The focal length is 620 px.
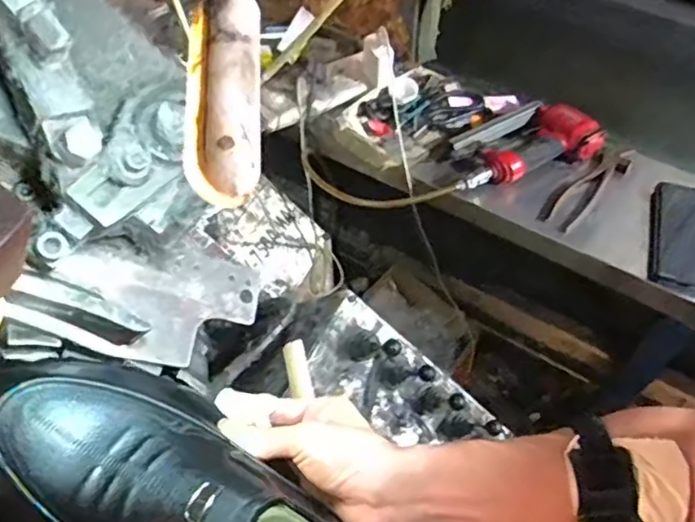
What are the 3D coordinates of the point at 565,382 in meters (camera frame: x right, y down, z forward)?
(0.549, 0.308, 1.534)

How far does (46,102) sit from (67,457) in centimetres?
20.4

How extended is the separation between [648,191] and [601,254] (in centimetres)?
15.4

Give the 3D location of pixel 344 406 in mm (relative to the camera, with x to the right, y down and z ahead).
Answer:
(-2, 111, 469)

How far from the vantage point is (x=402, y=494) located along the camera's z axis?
1.324 feet

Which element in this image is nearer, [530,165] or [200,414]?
[200,414]

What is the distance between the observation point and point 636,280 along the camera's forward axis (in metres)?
0.867

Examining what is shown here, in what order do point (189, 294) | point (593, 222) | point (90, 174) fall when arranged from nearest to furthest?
point (90, 174)
point (189, 294)
point (593, 222)

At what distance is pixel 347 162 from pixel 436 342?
53.4 cm

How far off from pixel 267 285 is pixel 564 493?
2.378 ft

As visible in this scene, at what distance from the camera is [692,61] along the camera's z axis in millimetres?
1232

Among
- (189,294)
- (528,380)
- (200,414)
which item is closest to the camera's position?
(200,414)

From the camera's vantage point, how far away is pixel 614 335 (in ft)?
4.656

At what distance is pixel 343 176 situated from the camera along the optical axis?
112.0cm

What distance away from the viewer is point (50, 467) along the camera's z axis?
0.360 meters

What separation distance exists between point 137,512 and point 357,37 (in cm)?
95.8

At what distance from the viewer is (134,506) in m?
0.346

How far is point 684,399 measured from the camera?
51.86 inches

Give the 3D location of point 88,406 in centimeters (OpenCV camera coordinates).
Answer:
(-16.1, 9.1, 38.8)

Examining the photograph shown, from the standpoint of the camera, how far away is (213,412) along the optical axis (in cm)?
44.8

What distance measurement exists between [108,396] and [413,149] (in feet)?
2.301

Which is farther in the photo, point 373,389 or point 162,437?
point 373,389

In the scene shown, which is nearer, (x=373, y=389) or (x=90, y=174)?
(x=90, y=174)
